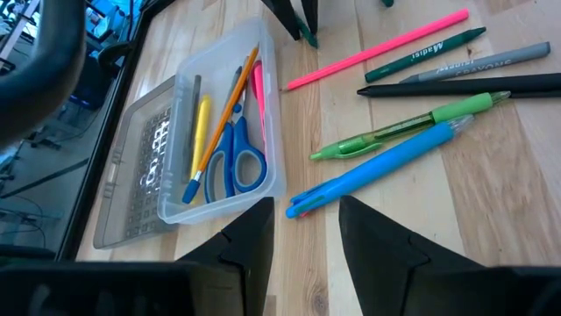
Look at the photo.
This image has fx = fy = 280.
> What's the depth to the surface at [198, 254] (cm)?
6.3 centimeters.
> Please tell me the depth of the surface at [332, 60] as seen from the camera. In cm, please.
27.9 centimeters.
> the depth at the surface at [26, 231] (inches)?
101.3 inches.
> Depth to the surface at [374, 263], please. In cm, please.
7.4 centimeters.
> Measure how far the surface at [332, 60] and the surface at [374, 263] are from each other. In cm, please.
24.2 centimeters.
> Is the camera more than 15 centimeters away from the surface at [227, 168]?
Yes.
